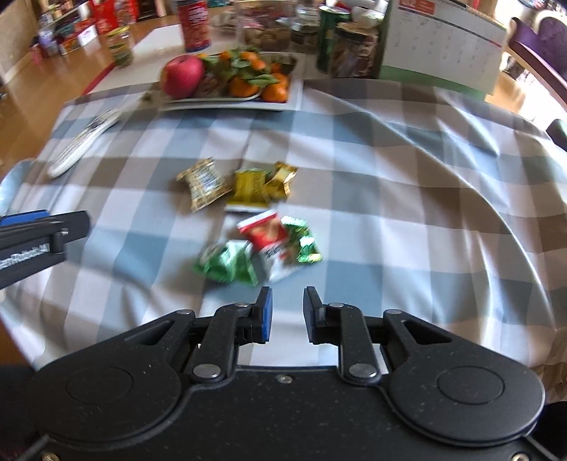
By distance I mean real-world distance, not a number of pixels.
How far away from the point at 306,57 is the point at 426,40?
0.289 m

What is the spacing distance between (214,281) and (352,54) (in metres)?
0.419

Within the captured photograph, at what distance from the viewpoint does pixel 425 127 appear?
383mm

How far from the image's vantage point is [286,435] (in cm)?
3.9

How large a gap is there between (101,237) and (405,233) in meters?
0.407

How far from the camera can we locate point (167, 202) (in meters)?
0.327

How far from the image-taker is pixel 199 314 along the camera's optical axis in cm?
25.6

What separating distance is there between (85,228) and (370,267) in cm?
28.2

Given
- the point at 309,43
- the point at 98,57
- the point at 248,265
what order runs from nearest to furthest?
the point at 248,265, the point at 309,43, the point at 98,57

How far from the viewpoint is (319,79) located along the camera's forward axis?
441 mm

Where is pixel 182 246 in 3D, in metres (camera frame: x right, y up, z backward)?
(-0.125, -0.017, -0.298)

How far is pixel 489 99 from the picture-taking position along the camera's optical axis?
0.375 meters

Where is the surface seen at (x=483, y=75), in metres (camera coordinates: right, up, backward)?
(0.387, 0.310, -0.341)

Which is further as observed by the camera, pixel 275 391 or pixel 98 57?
pixel 98 57

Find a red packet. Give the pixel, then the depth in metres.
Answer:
(264, 232), 0.293 metres

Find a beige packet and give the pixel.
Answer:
[202, 184]

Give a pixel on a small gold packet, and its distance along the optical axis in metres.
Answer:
(282, 179), 0.323 metres

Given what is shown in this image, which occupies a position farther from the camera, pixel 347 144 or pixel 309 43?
pixel 309 43

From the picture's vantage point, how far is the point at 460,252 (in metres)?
0.299

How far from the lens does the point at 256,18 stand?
55.0 cm

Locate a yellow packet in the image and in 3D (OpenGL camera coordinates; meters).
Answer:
(250, 188), at (-0.043, 0.052, -0.308)
